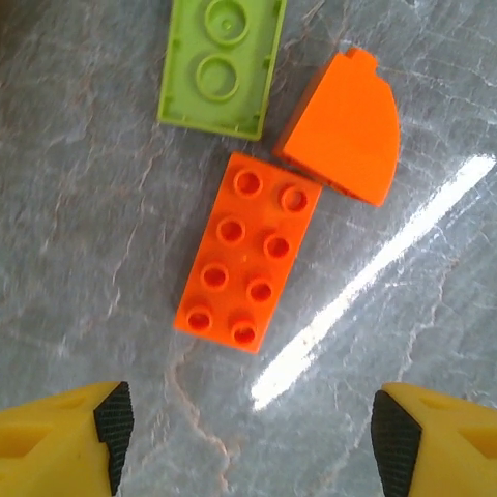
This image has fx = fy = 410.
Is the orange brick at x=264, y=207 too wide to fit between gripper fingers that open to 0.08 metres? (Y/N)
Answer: N
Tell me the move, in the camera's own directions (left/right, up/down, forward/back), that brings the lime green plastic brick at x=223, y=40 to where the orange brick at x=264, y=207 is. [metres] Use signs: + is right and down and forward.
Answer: [0.013, 0.047, 0.014]
